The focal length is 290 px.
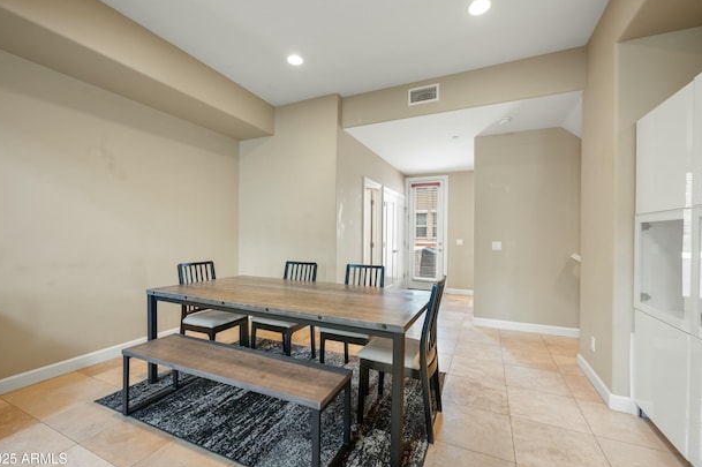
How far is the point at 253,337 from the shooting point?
289 cm

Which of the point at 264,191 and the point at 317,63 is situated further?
the point at 264,191

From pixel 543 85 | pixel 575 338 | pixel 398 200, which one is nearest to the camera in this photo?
pixel 543 85

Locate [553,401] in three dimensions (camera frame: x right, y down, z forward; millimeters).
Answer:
(1584, 1314, 2222)

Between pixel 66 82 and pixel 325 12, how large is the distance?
243cm

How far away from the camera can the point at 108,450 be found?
170 centimetres

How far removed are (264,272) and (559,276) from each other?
4023 millimetres

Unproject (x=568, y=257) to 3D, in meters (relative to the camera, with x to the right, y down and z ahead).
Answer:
(2.78, 0.31, 3.65)

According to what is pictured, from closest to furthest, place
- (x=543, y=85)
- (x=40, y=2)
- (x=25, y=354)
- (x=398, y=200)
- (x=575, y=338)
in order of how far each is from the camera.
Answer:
1. (x=40, y=2)
2. (x=25, y=354)
3. (x=543, y=85)
4. (x=575, y=338)
5. (x=398, y=200)

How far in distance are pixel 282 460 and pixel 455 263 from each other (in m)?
5.44

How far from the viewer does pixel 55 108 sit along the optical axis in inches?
102

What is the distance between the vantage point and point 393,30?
8.46ft

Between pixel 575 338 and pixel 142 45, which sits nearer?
pixel 142 45

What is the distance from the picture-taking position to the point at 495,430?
1880 mm

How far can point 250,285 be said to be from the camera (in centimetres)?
274

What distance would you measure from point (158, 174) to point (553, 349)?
498cm

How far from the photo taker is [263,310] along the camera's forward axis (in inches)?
77.7

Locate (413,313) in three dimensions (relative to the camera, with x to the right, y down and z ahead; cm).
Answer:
(39, 50, 179)

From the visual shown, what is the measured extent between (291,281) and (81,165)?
2253 mm

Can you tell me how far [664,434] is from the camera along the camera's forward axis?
5.51 feet

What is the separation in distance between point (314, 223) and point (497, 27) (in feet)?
9.23

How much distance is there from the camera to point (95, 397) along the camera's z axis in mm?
2259

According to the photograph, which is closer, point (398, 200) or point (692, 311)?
point (692, 311)
